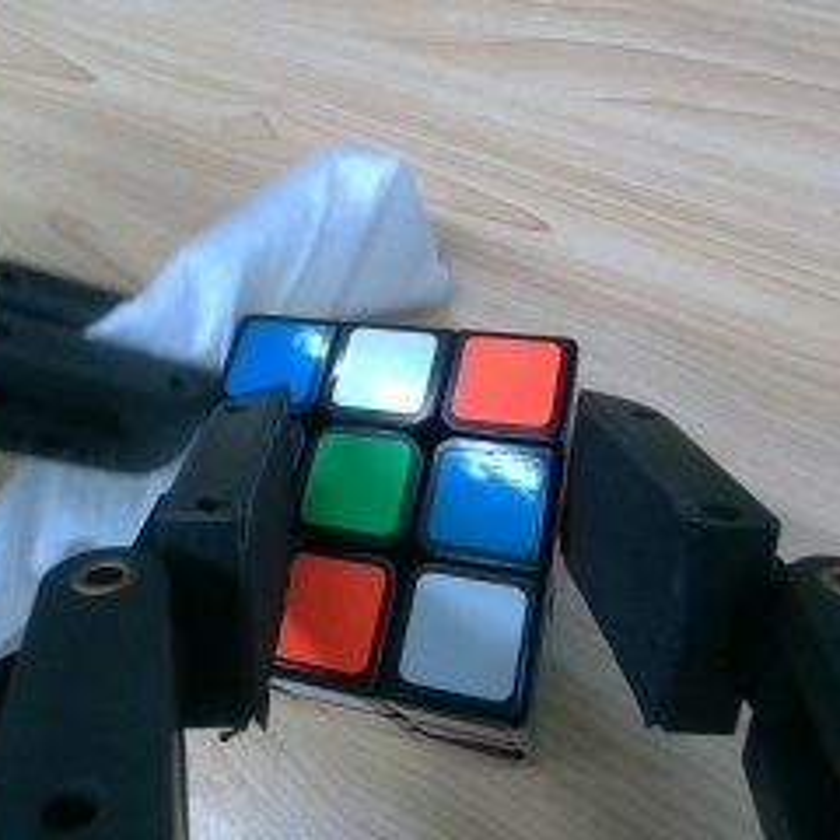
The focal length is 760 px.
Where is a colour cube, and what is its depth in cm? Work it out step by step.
Pixel: (425, 407)
Edge pixels: (364, 706), (404, 327)
Span in the image = √((404 - 364)² + (706 - 327)²) = 381 px
Physical span ≈ 4.7 cm
Distance = focal length · physical span / span in the image = 760 · 4.7 / 381 = 9.4 cm
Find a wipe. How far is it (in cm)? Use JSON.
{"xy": [323, 253], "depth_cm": 14.4}
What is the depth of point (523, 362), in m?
0.094
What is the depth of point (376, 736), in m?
0.144
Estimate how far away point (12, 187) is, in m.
0.249
